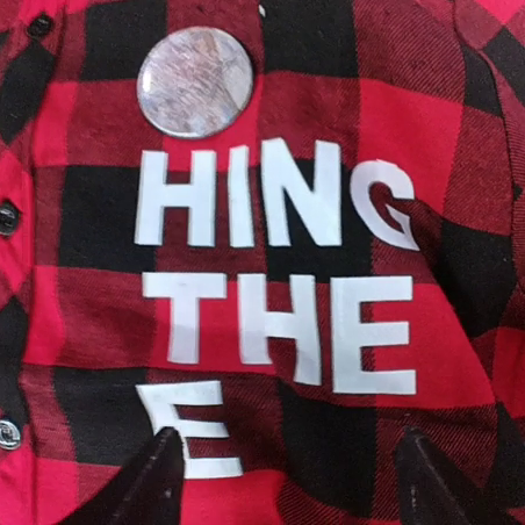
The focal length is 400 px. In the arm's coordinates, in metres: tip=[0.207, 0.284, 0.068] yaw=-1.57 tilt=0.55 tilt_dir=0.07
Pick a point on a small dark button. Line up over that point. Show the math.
Small dark button: pixel (6, 214)
Going straight down, the gripper lands at: (296, 417)
Offset right in the image ≈ -0.110 m
Offset up in the image ≈ 0.068 m
Image right, in the arm's axes = (cos(yaw), sin(yaw)) = (cos(-1.57), sin(-1.57)) = (0.001, -1.000)
Image up, in the arm's axes = (-sin(yaw), cos(yaw)) = (1.000, 0.001)
Move = offset right · image right + offset up · image up = -0.110 · (0.001, -1.000) + 0.068 · (1.000, 0.001) = (0.068, 0.110) m
New position = tip + move = (0.207, 0.284) + (0.068, 0.110) = (0.275, 0.394) m
Distance to move = √(0.068² + 0.110²) = 0.129 m
Lined up before the move (within 0.02 m)? 0.129 ≥ 0.02, so no
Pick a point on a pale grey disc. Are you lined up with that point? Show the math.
Pale grey disc: pixel (194, 83)
Going straight down, the gripper lands at: (296, 417)
Offset right in the image ≈ -0.034 m
Offset up in the image ≈ 0.113 m
Image right, in the arm's axes = (cos(yaw), sin(yaw)) = (cos(-1.57), sin(-1.57)) = (0.001, -1.000)
Image up, in the arm's axes = (-sin(yaw), cos(yaw)) = (1.000, 0.001)
Move = offset right · image right + offset up · image up = -0.034 · (0.001, -1.000) + 0.113 · (1.000, 0.001) = (0.113, 0.034) m
New position = tip + move = (0.207, 0.284) + (0.113, 0.034) = (0.320, 0.318) m
Distance to move = √(0.113² + 0.034²) = 0.118 m
Lined up (within 0.02 m)? 0.118 ≥ 0.02, so no
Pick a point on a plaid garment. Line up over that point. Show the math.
Plaid garment: pixel (443, 159)
Going straight down, the gripper lands at: (296, 417)
Offset right in the image ≈ 0.047 m
Offset up in the image ≈ 0.080 m
Image right, in the arm's axes = (cos(yaw), sin(yaw)) = (cos(-1.57), sin(-1.57)) = (0.001, -1.000)
Image up, in the arm's axes = (-sin(yaw), cos(yaw)) = (1.000, 0.001)
Move = offset right · image right + offset up · image up = 0.047 · (0.001, -1.000) + 0.080 · (1.000, 0.001) = (0.080, -0.047) m
New position = tip + move = (0.207, 0.284) + (0.080, -0.047) = (0.287, 0.237) m
Distance to move = √(0.080² + (-0.047)²) = 0.093 m
Lined up before the move (within 0.02 m)? 0.093 ≥ 0.02, so no
